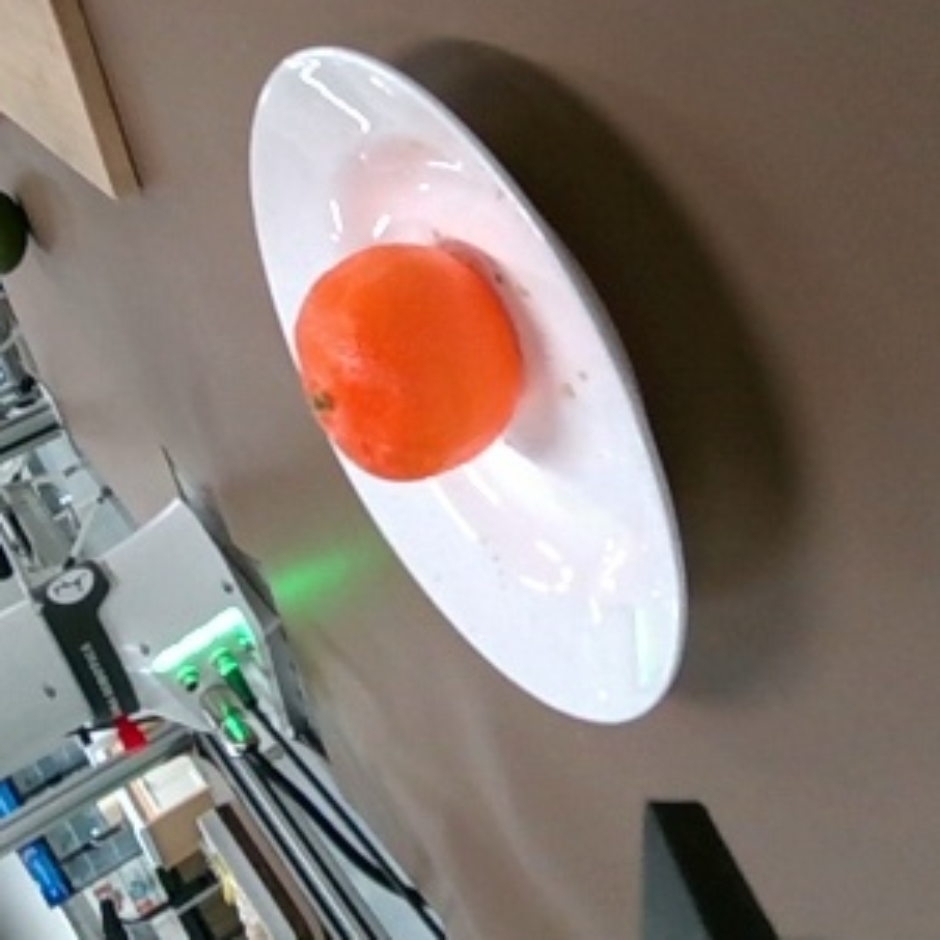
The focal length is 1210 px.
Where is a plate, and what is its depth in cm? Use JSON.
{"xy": [574, 555], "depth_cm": 37.9}
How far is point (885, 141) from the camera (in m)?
0.220
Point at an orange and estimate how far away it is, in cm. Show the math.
Pixel: (412, 359)
Opposite edges: (358, 249), (466, 463)
Size in pixels = sqrt((466 - 358)**2 + (463 - 249)**2) = 240 px
Real size ~ 7.2 cm
Distance = focal length * real size / size in pixels = 1210 * 7.2 / 240 = 36.3 cm
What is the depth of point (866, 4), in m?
0.211
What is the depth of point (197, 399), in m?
0.803
